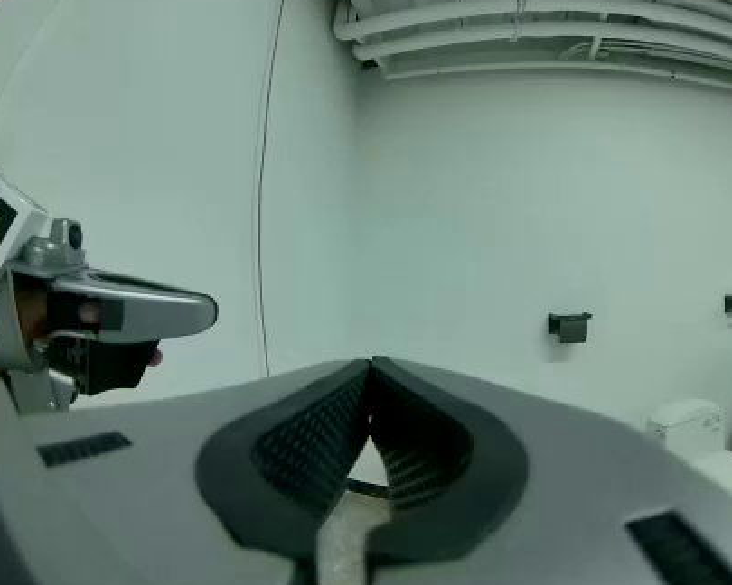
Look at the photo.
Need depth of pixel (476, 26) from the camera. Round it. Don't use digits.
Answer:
eighty-eight centimetres
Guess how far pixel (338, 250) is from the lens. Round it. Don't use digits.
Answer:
one hundred thirty-six centimetres
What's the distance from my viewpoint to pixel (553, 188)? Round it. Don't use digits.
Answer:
one hundred eleven centimetres
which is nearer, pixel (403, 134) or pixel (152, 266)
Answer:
pixel (152, 266)
